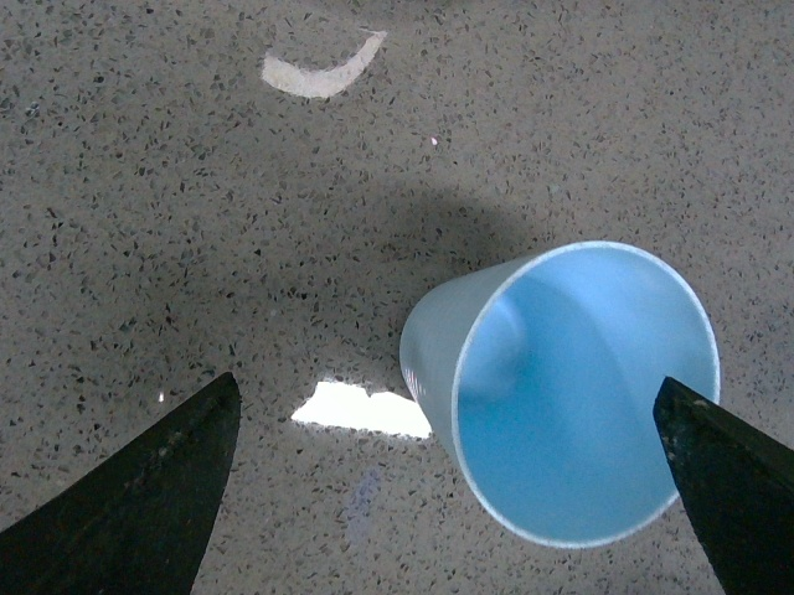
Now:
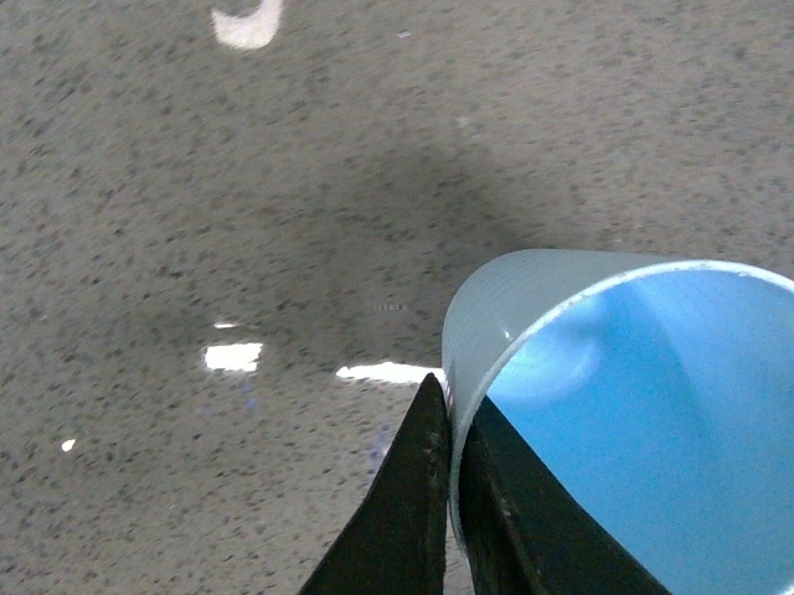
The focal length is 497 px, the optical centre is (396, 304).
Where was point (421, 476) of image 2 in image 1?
on the gripper
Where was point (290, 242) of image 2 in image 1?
[409, 278]
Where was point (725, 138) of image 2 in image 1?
[749, 225]
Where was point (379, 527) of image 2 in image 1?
on the gripper
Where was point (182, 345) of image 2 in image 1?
[306, 362]
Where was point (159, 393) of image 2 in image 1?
[279, 406]
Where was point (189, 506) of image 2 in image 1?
[290, 518]
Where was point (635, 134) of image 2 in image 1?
[683, 215]
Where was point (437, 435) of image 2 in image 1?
on the gripper
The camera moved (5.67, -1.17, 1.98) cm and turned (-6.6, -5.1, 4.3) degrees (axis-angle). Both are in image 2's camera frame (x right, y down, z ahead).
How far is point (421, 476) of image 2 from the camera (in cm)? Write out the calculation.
Same point in image 1: it moves with the camera, so can't triangulate
Estimated depth ≈ 7.0 cm
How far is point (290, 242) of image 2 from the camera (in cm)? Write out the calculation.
Same point in image 1: (409, 278)
Lens distortion: small
With the camera's turn undone = (409, 278) rotated by (6.6, 5.1, -4.3) degrees = (450, 217)
Parallax in x = 450 − 290 = 160 px
Pixels from centre = 450 − 396 = 54 px
Depth = (focal length × move right − pixels from centre × move ahead) / parallax = (497 × 5.67 − 54 × 1.98) / 160 = (2817.99 − 106.92) / 160 = 2711.07 / 160 = 16.9 cm
